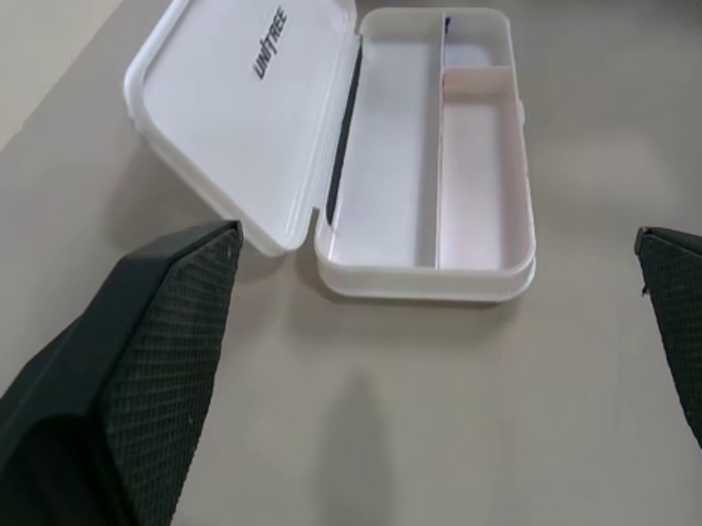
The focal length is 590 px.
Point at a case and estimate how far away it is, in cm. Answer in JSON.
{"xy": [287, 114], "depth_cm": 25.4}
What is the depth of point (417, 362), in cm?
21.3
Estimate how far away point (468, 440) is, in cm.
19.3
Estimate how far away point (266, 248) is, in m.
0.211
